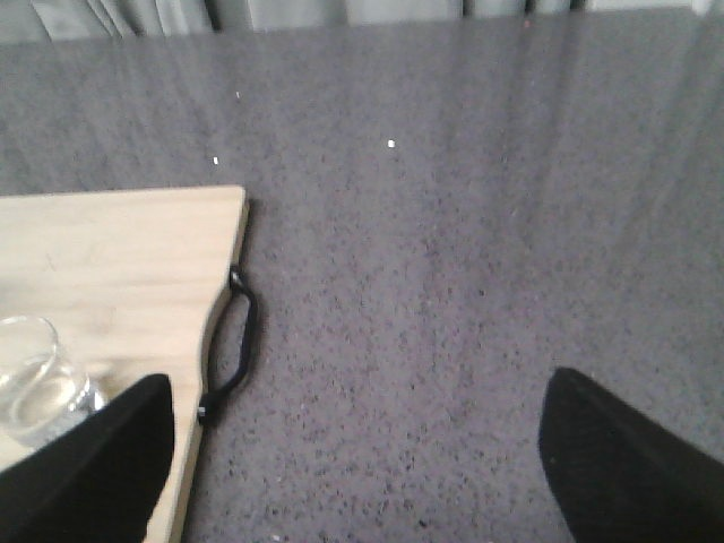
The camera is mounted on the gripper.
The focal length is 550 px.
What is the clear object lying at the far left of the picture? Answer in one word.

Glass

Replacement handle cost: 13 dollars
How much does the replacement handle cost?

13 dollars

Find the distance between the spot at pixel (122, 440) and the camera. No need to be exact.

~0.09 m

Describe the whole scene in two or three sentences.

A dark, speckled countertop fills most of the view. On the left, a pale wooden board with a black handle on its side holds a clear glass container. Two dark gripper fingers reach in from the bottom corners.

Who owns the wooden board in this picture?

The photo can't show who owns the board.

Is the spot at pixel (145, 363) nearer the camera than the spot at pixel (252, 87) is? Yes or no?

yes

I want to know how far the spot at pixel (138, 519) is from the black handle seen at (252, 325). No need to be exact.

~0.25 m

